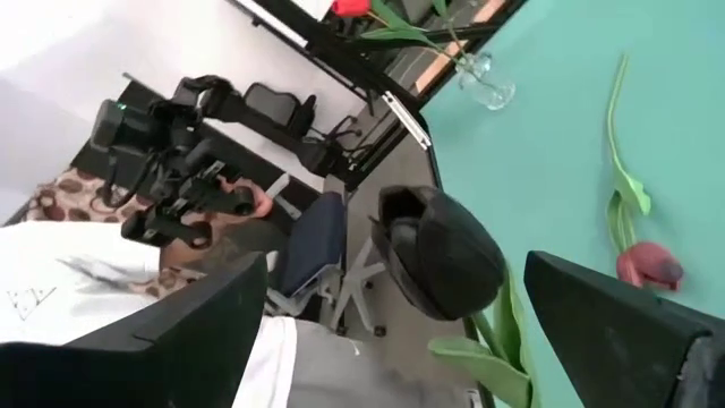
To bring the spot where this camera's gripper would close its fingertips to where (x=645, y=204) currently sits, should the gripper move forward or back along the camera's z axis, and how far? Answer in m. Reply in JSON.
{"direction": "forward", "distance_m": 0.217}

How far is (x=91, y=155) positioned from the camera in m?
2.082

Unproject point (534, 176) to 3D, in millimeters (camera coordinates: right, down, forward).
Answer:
(219, -38, 490)

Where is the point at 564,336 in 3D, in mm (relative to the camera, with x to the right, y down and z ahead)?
(48, 32, 89)

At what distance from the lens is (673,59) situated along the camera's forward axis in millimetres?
404

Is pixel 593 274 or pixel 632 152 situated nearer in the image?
pixel 593 274

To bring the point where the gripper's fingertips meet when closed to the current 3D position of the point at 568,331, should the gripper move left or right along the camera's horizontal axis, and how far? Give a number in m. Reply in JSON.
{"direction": "right", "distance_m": 0.037}

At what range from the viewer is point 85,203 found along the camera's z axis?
1991 mm

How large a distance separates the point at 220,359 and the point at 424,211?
0.057 m

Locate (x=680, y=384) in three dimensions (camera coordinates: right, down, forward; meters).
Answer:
(0.051, 0.030, 0.061)

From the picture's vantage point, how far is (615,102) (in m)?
0.439

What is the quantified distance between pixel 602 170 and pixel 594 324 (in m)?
0.402

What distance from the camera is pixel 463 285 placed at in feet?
0.311

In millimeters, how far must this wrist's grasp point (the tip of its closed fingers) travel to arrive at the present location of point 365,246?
2258

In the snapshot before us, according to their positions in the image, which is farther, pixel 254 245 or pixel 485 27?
pixel 254 245

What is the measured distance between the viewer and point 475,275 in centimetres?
9.5

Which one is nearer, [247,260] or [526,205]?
[247,260]

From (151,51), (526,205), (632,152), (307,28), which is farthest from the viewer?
(151,51)

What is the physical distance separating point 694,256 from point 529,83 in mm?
366

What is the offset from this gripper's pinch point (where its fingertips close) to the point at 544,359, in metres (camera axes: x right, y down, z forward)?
(0.165, 0.138, 0.260)

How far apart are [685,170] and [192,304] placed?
1.420ft

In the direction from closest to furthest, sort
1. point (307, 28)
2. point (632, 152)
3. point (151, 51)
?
point (632, 152)
point (307, 28)
point (151, 51)

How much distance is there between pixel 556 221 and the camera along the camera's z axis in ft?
1.412

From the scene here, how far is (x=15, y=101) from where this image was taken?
8.038 feet

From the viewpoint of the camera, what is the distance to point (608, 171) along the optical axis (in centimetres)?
40.6

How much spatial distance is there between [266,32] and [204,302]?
145.97 inches

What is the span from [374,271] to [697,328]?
2090 mm
